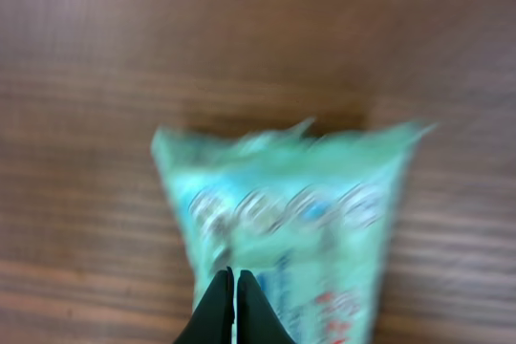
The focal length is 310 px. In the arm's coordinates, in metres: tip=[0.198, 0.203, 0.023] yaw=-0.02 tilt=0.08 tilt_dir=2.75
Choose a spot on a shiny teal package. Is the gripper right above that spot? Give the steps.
Shiny teal package: at (283, 196)
Going straight down, the gripper lands at: (239, 242)
Gap right in the picture ≈ 0.015 m
Gap up in the picture ≈ 0.019 m
Picture right, in the arm's axes = (cos(yaw), sin(yaw)) = (cos(-0.02), sin(-0.02)) = (1.000, -0.020)
Picture up, in the arm's axes = (-sin(yaw), cos(yaw)) = (0.020, 1.000)
Move = gap right · picture right + gap up · picture up = 0.015 · (1.000, -0.020) + 0.019 · (0.020, 1.000) = (0.015, 0.019) m
Goal = tip + move = (0.198, 0.203) + (0.015, 0.019) = (0.213, 0.222) m
Distance to move = √(0.015² + 0.019²) = 0.024 m
Lined up (within 0.02 m)? 0.024 ≥ 0.02, so no
